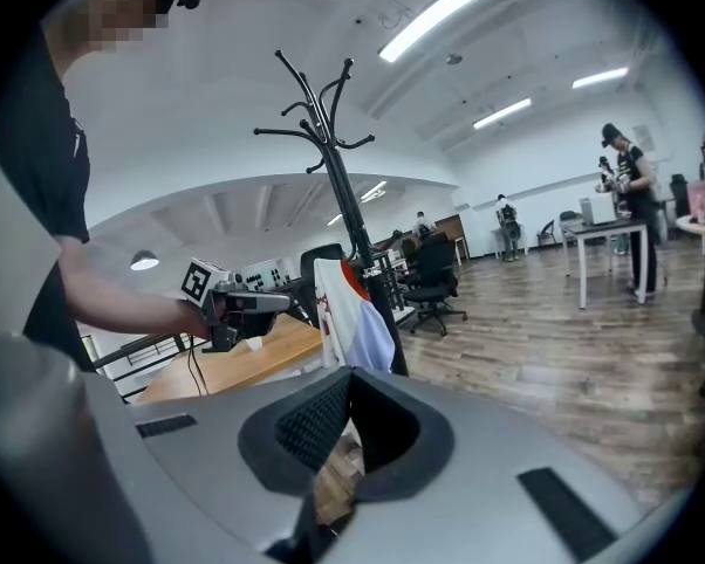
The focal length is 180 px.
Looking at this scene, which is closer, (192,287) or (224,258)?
(192,287)

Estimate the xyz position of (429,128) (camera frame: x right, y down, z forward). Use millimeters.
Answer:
(1660, -3341, 2934)

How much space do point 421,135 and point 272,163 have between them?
3.550 meters

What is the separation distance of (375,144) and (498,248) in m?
3.831

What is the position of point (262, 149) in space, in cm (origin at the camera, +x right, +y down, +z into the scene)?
(-94.8, -141.1, 149.7)

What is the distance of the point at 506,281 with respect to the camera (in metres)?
2.276

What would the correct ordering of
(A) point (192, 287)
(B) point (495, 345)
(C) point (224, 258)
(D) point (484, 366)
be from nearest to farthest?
(A) point (192, 287)
(D) point (484, 366)
(B) point (495, 345)
(C) point (224, 258)

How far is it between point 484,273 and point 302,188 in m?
4.952

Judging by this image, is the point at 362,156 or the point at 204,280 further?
the point at 362,156

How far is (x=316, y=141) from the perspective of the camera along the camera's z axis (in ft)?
1.391

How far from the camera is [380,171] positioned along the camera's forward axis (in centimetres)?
240.4

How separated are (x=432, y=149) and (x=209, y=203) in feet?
18.448

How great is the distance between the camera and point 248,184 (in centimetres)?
154.0

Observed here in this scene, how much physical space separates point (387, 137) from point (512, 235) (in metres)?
3.305

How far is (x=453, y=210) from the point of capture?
4.358m

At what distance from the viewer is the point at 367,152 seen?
7.563 feet

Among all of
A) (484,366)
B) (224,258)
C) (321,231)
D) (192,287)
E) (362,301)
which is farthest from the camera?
(321,231)

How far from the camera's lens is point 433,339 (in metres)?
1.667

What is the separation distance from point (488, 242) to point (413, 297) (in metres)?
3.764

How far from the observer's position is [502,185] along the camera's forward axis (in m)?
3.112

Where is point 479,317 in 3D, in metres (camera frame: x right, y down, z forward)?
(1.414, 0.397, 1.705)

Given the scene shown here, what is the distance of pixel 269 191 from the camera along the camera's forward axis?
160.67 inches

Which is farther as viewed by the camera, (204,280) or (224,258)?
(224,258)
